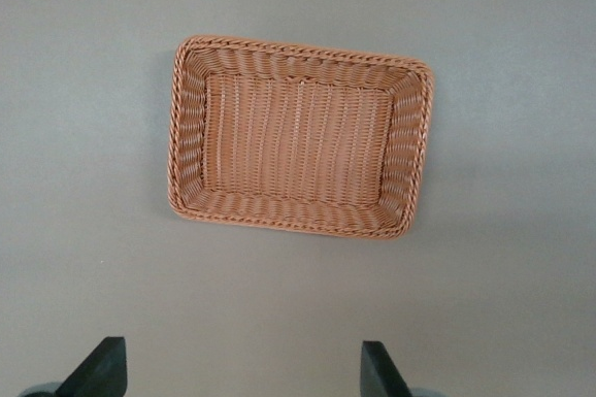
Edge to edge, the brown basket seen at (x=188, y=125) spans 0.347 m.
